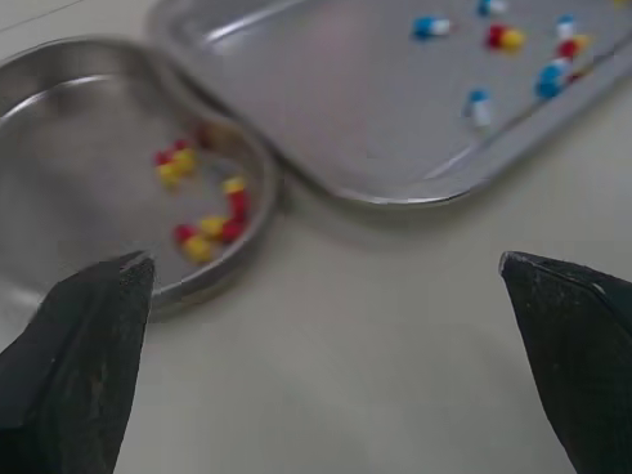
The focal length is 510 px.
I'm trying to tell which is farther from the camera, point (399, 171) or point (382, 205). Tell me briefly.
Point (399, 171) is deeper.
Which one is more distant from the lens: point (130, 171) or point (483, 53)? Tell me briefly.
The more distant is point (483, 53).
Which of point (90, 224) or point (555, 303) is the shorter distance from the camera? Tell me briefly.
That's point (555, 303).
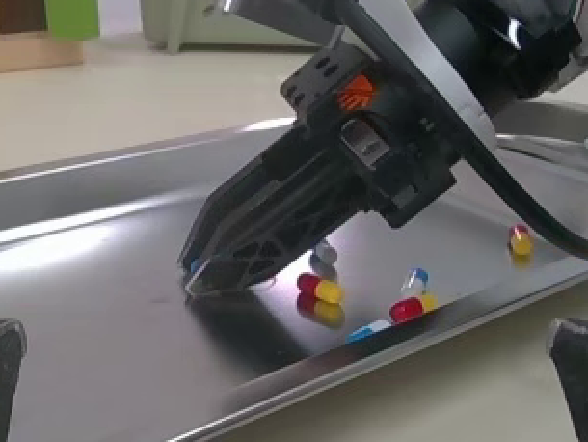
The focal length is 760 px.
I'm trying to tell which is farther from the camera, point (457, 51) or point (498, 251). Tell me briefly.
Point (498, 251) is deeper.
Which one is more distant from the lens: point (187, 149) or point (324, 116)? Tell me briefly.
The more distant is point (187, 149).
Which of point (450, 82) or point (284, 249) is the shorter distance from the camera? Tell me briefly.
That's point (450, 82).
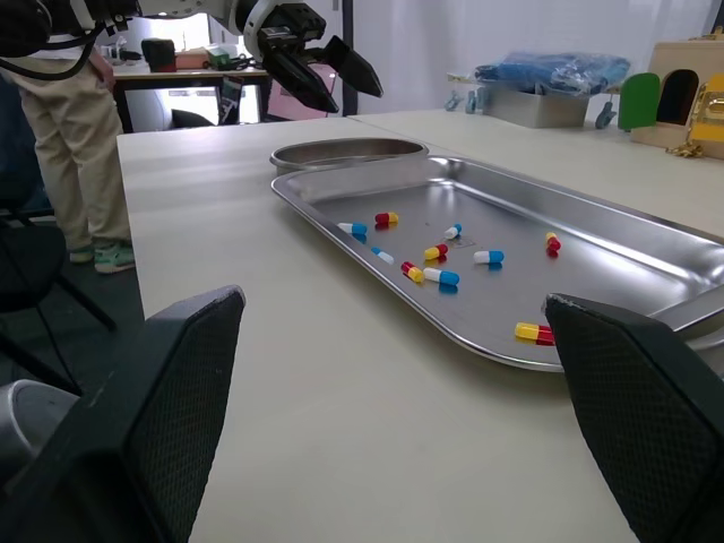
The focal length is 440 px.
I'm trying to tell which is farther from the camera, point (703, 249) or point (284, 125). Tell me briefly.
Point (284, 125) is deeper.
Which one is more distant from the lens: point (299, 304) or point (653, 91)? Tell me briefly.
The more distant is point (653, 91).
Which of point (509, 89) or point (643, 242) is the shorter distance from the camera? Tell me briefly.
That's point (643, 242).
